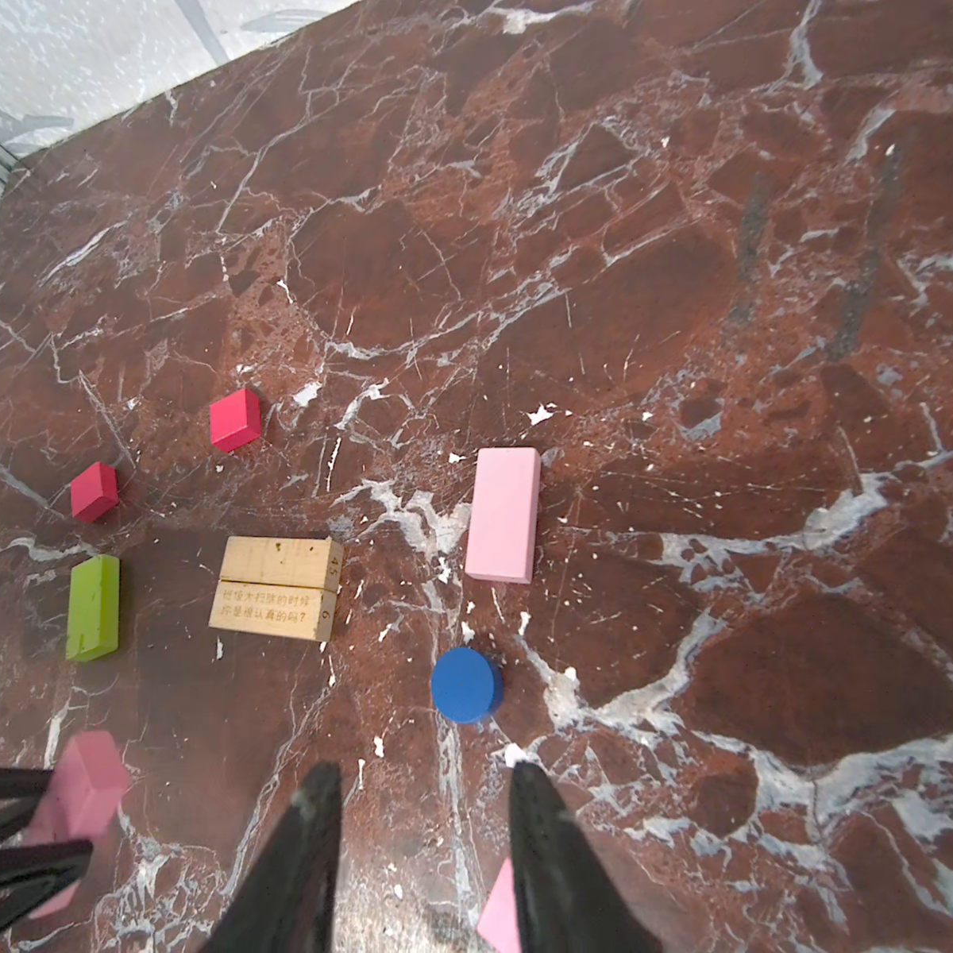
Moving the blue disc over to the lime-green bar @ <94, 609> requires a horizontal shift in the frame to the left.
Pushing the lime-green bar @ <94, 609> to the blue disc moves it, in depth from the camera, closer
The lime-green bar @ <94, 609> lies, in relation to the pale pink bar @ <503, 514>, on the left side of it in the image.
